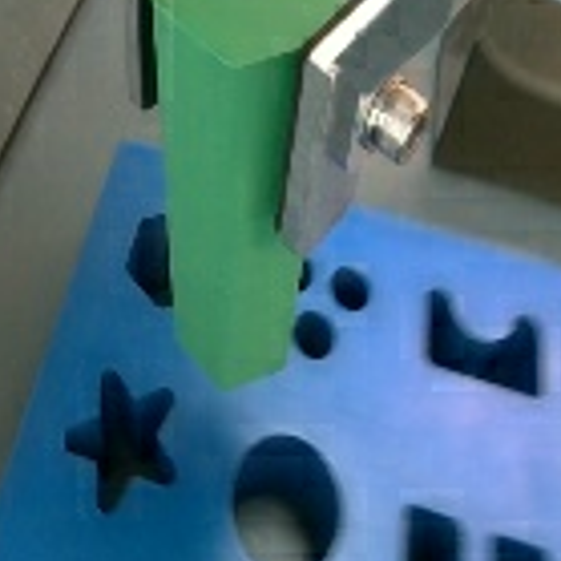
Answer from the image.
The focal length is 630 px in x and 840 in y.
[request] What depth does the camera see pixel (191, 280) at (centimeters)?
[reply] 17.8 centimeters
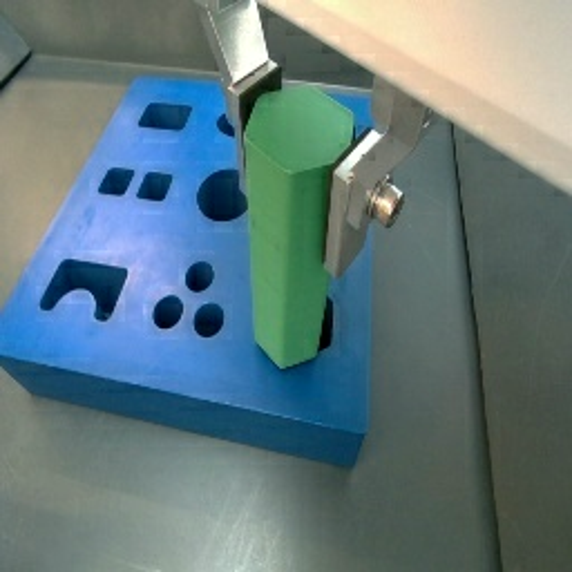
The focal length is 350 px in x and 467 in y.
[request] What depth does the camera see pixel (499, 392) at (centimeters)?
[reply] 21.9 centimeters
